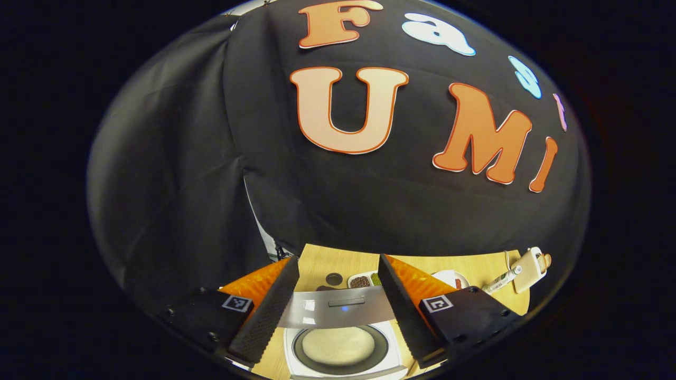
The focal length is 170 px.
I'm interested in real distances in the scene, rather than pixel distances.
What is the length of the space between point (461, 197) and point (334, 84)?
592 mm

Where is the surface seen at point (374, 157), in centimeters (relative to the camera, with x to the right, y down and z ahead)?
(10.4, -12.2, 50.3)

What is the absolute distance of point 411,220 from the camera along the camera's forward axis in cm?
59.8

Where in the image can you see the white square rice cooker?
[342,345]

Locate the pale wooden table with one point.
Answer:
[475,268]

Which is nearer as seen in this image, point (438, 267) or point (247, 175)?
point (438, 267)

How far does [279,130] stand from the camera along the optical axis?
21.51 inches

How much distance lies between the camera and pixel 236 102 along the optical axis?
0.464 meters

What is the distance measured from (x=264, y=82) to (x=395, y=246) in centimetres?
93.1

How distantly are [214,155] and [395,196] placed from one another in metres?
0.680

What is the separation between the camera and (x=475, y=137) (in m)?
0.362

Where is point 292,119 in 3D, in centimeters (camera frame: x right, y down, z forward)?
(-16.3, -28.3, 51.2)

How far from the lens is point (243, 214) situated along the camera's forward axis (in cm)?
69.7

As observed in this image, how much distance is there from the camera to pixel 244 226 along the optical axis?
27.96 inches

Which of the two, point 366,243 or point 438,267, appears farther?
point 366,243

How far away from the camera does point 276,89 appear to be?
17.75 inches

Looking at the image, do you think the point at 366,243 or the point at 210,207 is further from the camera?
the point at 366,243

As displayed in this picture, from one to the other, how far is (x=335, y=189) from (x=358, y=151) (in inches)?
7.44

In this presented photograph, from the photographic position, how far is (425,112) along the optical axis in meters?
0.377
